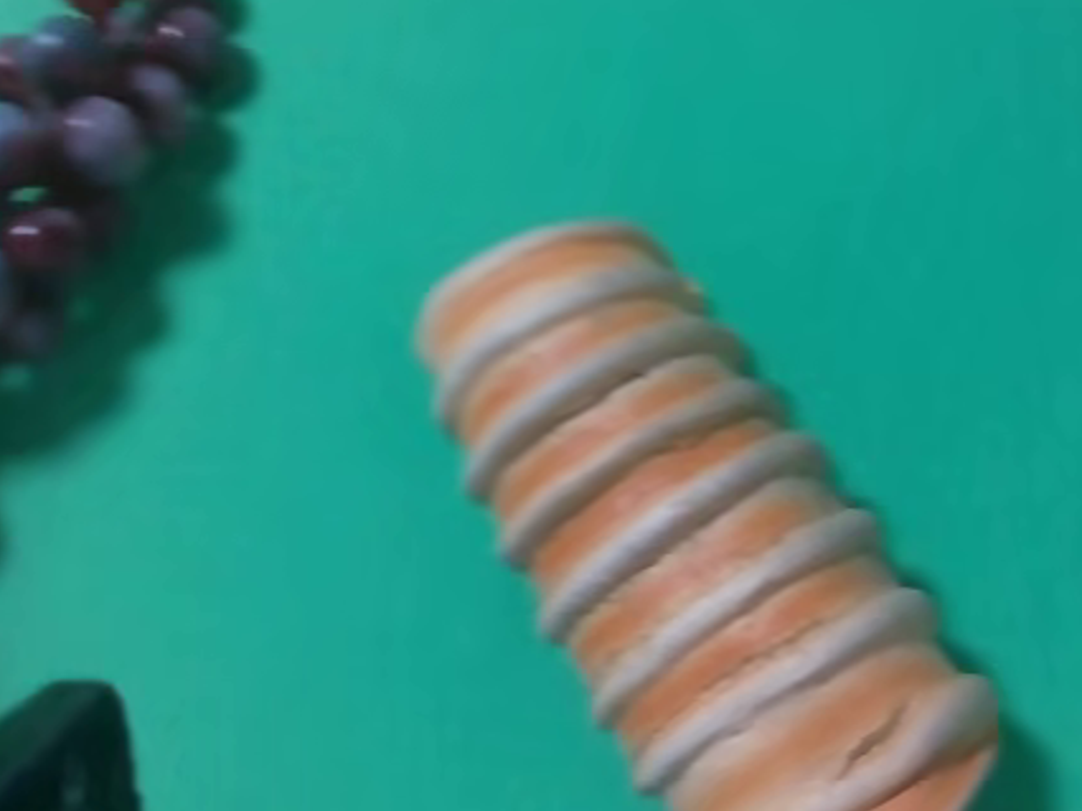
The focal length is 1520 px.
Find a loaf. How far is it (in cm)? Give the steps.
Pixel: (699, 565)
Endpoints: (577, 660), (832, 479)
Size in pixels = √((832 - 577)² + (660 - 479)²) = 313 px
Real size ≈ 6.1 cm
Depth = focal length × real size / size in pixels = 1520 × 6.1 / 313 = 29.6 cm
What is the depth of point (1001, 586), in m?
0.302
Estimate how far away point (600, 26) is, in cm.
37.2
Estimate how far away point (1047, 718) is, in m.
0.291
